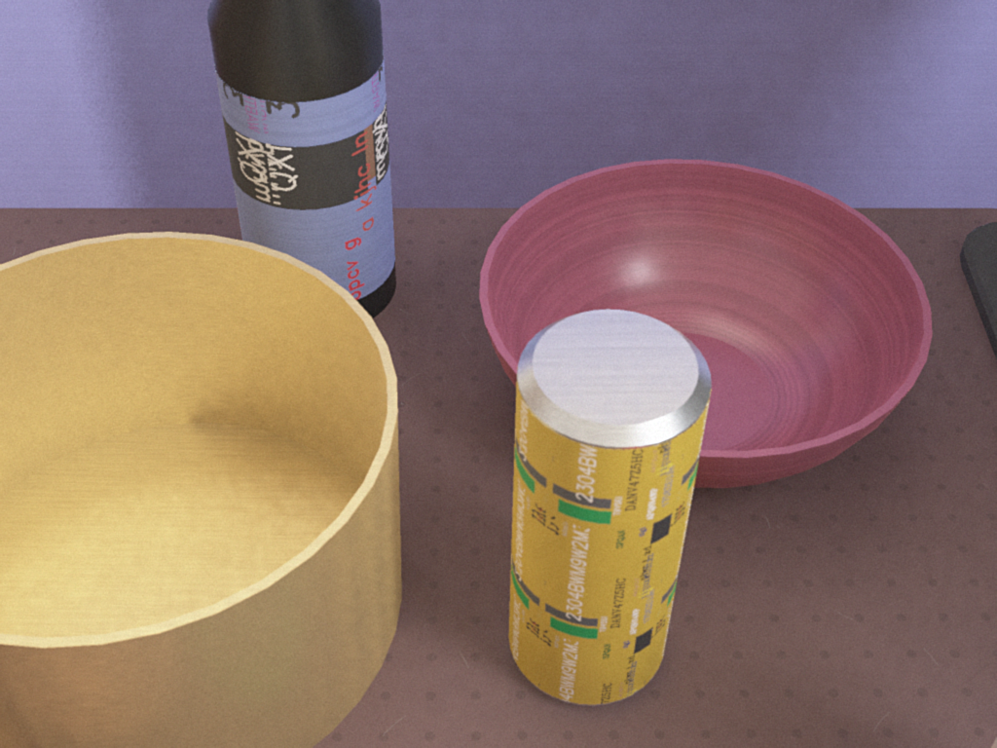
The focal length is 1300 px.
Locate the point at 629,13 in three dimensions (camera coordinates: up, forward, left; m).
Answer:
(0.217, 0.781, -0.079)

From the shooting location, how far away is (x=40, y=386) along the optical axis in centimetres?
47.4

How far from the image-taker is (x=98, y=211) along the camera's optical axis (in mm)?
614

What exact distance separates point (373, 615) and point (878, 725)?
6.67 inches

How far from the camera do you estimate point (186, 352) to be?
0.487 metres

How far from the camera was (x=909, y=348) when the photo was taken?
1.591 ft

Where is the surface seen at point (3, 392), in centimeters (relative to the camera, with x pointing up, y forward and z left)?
(-0.7, 46.3, 17.7)

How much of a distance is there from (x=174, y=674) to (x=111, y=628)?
0.340 ft

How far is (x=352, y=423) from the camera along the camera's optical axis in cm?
46.8

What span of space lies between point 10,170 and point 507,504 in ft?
1.713

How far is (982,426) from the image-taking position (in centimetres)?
52.2

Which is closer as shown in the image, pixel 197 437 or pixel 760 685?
pixel 760 685

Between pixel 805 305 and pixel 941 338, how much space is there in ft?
0.215

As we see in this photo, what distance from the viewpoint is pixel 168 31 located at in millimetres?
785

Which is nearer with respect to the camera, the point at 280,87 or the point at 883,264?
the point at 280,87

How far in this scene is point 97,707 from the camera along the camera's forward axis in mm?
355

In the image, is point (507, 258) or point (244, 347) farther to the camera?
point (507, 258)
